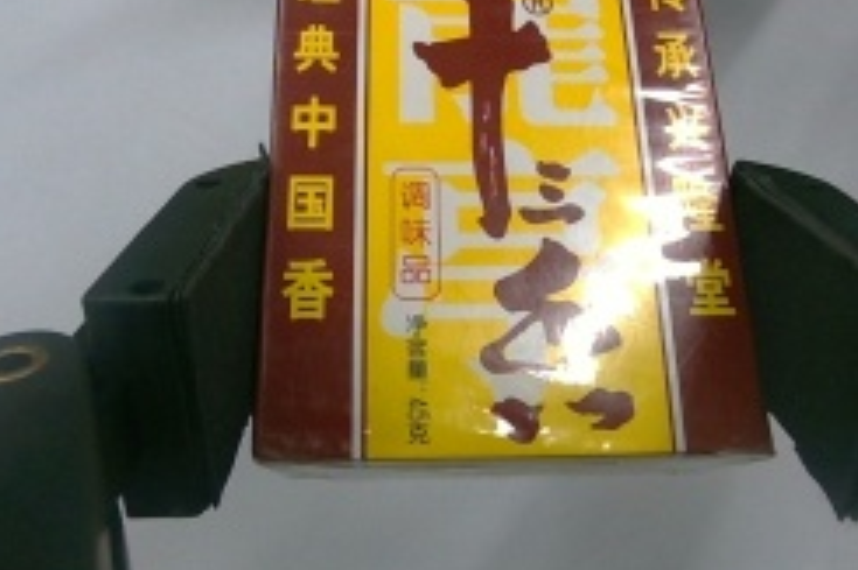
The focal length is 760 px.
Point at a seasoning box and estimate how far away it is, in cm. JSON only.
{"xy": [506, 316], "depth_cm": 8.1}
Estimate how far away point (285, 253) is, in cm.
8.2
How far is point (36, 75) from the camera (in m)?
0.27
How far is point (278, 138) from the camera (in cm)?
8.6
